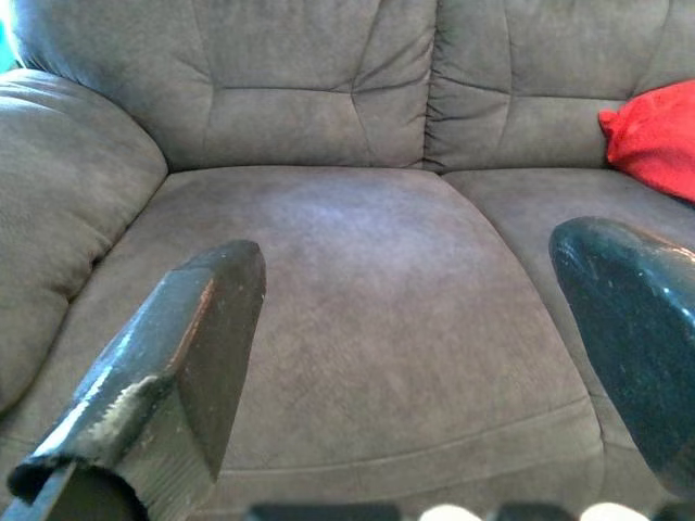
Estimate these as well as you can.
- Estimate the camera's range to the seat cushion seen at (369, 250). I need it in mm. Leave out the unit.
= 472
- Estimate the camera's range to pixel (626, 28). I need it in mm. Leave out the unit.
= 767
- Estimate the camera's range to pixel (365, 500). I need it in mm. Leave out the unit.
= 357
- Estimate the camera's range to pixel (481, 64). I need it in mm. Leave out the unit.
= 754
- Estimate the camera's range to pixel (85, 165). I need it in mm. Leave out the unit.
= 496
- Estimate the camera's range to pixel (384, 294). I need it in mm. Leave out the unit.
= 419
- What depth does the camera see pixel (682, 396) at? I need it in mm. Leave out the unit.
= 64
